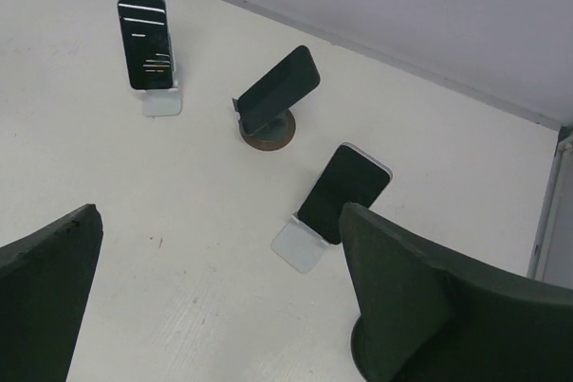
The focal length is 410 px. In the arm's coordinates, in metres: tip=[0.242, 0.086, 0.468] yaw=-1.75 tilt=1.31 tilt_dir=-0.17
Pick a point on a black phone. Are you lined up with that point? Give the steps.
Black phone: pixel (352, 182)
Spot straight below the gripper: (231, 309)
Error right in the image: about 0.147 m
Error up in the image: about 0.132 m
Image right, in the arm's axes = (cos(yaw), sin(yaw)) = (cos(-1.75), sin(-1.75)) = (-0.178, -0.984)
Image up, in the arm's axes = (-sin(yaw), cos(yaw)) = (0.984, -0.178)
Move = error right * image right + error up * image up = 0.147 * (-0.178, -0.984) + 0.132 * (0.984, -0.178) = (0.104, -0.168) m
New position = tip + move = (0.242, 0.086) + (0.104, -0.168) = (0.346, -0.082) m
Distance to move = sqrt(0.104^2 + (-0.168)^2) = 0.198 m
Lined up (within 0.02 m)? 0.198 >= 0.02, so no
